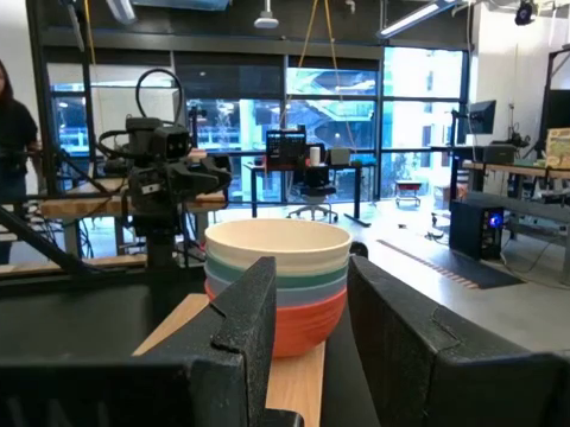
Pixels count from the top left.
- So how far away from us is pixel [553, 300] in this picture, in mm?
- The depth is 2504 mm.
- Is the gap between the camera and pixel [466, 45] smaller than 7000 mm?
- yes
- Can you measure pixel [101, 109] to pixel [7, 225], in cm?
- Looks like 352.4 cm.
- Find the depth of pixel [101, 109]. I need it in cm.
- About 373.4 cm.
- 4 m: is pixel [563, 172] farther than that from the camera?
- no
